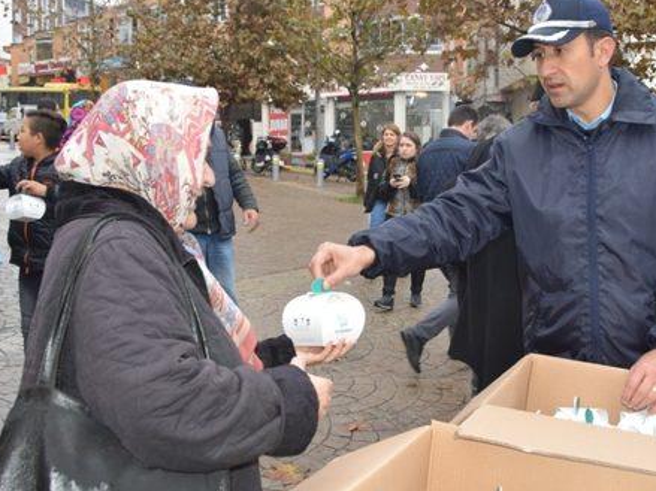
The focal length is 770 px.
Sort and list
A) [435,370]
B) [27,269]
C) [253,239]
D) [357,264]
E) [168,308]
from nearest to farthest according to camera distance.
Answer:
[168,308]
[357,264]
[27,269]
[435,370]
[253,239]

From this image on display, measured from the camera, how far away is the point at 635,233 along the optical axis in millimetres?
2424

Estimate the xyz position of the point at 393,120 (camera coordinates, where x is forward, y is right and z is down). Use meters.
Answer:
(33.74, 2.89, -5.50)

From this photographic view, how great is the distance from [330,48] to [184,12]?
5143mm

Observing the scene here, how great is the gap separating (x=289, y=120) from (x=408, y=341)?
3460 cm

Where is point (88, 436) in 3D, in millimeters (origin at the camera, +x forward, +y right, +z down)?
(1549, -464, 373)

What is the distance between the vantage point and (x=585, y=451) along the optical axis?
163cm

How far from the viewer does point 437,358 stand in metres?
6.50

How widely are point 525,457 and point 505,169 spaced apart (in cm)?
131

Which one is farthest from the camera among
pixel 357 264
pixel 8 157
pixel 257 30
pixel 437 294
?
pixel 8 157

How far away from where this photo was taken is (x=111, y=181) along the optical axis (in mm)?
1762

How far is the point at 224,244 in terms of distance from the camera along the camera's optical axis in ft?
20.9

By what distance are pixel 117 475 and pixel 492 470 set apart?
82 centimetres

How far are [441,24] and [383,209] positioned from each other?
375 centimetres

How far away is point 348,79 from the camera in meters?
20.6

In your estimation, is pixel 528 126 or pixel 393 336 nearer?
pixel 528 126

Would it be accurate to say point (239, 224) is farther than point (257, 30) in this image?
No

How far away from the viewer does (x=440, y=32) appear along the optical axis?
11.3 meters

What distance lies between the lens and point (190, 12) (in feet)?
76.8

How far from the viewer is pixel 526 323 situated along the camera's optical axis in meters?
2.72

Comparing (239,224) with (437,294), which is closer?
(437,294)

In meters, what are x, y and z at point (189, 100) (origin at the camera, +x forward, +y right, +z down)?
(1.83, -0.32, -0.34)

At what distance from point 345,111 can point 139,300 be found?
1433 inches
